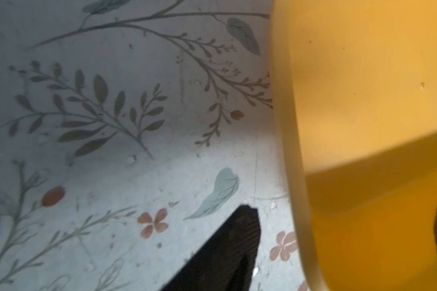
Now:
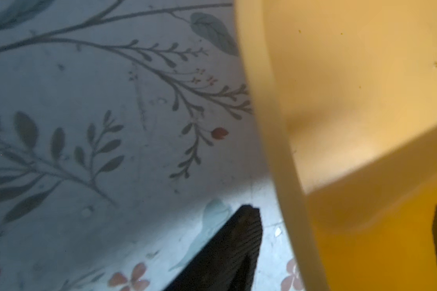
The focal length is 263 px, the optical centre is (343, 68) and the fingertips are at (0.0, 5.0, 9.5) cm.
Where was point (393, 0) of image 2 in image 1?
[390, 26]
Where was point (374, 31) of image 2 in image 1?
[372, 49]
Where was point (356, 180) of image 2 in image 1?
[344, 173]
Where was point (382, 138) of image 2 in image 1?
[370, 142]
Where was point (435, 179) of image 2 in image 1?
[413, 184]
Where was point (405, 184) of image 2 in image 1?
[386, 184]
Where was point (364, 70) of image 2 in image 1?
[360, 80]
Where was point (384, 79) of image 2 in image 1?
[376, 91]
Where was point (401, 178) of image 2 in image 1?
[382, 178]
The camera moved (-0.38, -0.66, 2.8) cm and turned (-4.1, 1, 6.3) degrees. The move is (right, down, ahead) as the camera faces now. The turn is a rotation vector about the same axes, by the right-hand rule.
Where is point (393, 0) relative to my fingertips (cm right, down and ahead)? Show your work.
In image 1: (390, 26)
Lens distortion: small
Corrected for the turn = (390, 26) rotated by (4.1, -1, -6.3) degrees = (380, 2)
Shift in x = 380 - 393 = -13 px
Pixels from centre = 380 - 343 = 37 px
Depth = (focal length * move right - pixels from centre * move ahead) / shift = (263 * (-0.38) - 37 * 2.8) / (-13) = (-99.94 - 103.6) / (-13) = -203.54 / (-13) = 15.7 cm
Right of the camera: about 3.0 cm
Down from the camera: about -3.8 cm
From the fingertips = (right, down, depth) - fingertips = (3.0, -3.8, 15.7) - (0.0, 5.0, 9.5) = (3.0, -8.8, 6.2) cm
Between the fingers? no
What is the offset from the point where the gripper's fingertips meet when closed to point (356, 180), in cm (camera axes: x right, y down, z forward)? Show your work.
In image 1: (344, 173)
Lens distortion: small
Corrected for the turn = (344, 173) rotated by (4.1, -1, -6.3) degrees = (350, 151)
Shift in y = 151 - 180 = -29 px
Pixels from centre = 151 - 68 = 83 px
Depth = (focal length * move down - pixels from centre * move ahead) / shift = (263 * (-0.66) - 83 * 2.8) / (-29) = (-173.58 - 232.4) / (-29) = -405.98 / (-29) = 14.0 cm
Right of the camera: about 0.7 cm
Down from the camera: about 5.6 cm
From the fingertips = (right, down, depth) - fingertips = (0.7, 5.6, 14.0) - (0.0, 5.0, 9.5) = (0.7, 0.6, 4.5) cm
Between the fingers? no
